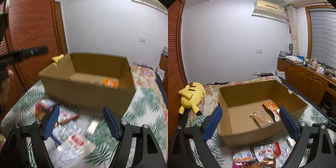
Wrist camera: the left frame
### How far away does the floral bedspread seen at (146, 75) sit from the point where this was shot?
About 87.7 centimeters.

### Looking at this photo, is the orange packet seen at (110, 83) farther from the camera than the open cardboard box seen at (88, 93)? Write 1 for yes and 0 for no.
1

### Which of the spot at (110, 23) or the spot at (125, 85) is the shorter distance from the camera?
The spot at (125, 85).

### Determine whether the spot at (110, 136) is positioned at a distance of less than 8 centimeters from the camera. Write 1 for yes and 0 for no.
0

